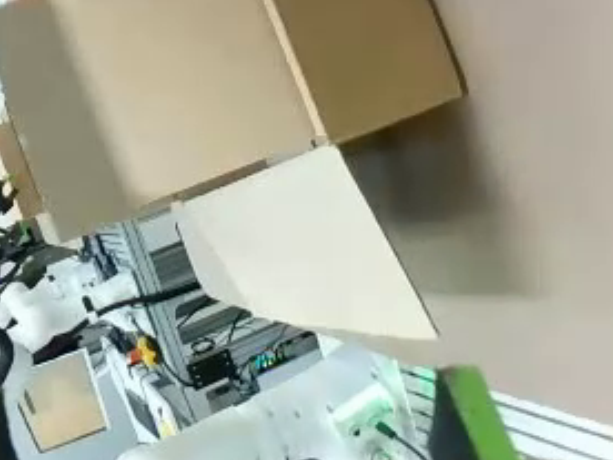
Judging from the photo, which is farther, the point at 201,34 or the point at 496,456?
the point at 201,34

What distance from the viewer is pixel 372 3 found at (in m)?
0.460

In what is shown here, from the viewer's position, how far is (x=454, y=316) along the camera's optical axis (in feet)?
1.958

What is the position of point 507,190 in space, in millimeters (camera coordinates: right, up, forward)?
(125, 23, 489)

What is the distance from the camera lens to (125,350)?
2.715 m

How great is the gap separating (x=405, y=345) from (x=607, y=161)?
32.5cm

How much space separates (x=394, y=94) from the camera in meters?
0.462

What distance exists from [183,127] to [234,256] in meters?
0.221

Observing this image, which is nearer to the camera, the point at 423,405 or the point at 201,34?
the point at 201,34

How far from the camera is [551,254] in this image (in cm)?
47.0

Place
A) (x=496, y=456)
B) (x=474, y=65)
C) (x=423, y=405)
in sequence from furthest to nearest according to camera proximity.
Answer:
1. (x=423, y=405)
2. (x=474, y=65)
3. (x=496, y=456)

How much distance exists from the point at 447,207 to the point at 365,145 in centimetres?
9.5

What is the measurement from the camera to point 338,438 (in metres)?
1.032

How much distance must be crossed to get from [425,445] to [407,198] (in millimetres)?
541

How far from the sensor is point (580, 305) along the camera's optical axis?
1.521ft

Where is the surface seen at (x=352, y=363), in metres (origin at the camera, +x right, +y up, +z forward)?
(0.063, -0.179, 1.077)

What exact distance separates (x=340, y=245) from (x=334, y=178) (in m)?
0.057

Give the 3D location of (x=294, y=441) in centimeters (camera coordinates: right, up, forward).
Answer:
(-1.1, -27.3, 102.0)

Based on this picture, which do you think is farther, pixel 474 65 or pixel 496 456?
pixel 474 65

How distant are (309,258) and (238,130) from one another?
12.0cm

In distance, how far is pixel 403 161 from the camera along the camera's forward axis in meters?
0.583

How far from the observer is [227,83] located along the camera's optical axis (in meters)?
0.476

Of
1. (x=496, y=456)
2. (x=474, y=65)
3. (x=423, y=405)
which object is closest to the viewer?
(x=496, y=456)
